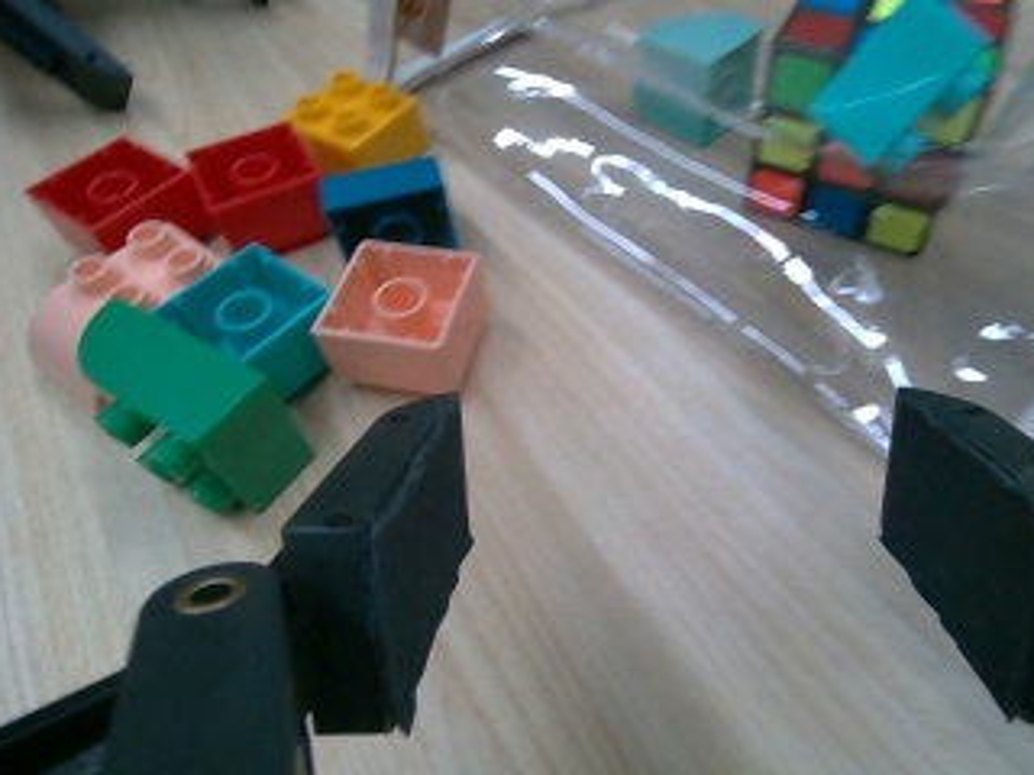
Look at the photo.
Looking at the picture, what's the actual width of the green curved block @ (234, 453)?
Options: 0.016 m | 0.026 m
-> 0.026 m
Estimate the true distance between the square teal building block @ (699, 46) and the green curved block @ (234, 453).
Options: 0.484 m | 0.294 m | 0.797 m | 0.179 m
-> 0.179 m
